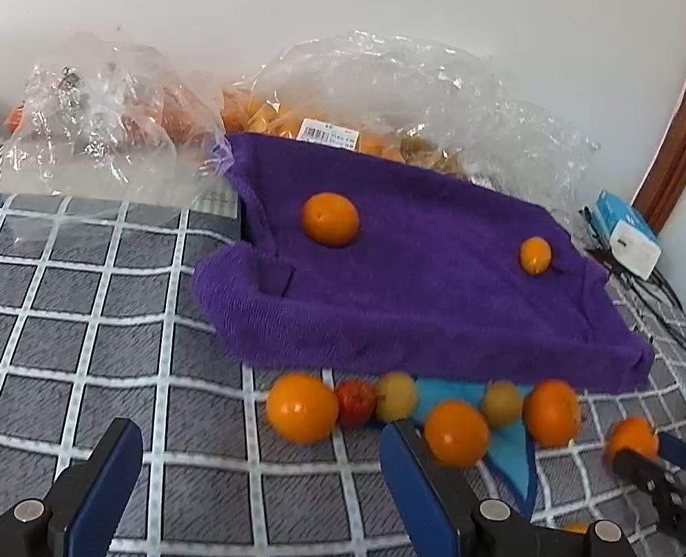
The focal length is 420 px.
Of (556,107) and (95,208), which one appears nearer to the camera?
(95,208)

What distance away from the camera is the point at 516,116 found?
1.513ft

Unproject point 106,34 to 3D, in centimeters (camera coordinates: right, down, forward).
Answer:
(-25.3, -29.3, 37.3)

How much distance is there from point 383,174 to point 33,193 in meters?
0.288

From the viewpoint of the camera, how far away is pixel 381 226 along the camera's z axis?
342 mm

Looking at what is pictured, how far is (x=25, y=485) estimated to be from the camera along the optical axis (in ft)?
0.389

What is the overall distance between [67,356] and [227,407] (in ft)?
0.277

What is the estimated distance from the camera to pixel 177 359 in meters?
0.189

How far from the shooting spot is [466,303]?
30.1cm

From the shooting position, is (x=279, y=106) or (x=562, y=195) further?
(x=562, y=195)

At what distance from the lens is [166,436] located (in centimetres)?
15.9

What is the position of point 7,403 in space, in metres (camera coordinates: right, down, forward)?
(-0.149, 0.055, 0.140)

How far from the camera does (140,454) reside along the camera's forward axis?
95mm

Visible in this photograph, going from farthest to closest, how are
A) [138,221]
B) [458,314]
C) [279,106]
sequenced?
[279,106], [458,314], [138,221]

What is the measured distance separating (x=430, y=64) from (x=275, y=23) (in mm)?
178

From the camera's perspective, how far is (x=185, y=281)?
0.747ft

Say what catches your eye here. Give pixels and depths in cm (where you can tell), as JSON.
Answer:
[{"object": "smaller oval orange fruit", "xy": [536, 255], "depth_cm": 36.2}, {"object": "large tangerine", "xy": [631, 439]}, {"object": "purple towel", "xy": [406, 292], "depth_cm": 28.6}]

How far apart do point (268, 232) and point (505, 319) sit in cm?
18.4
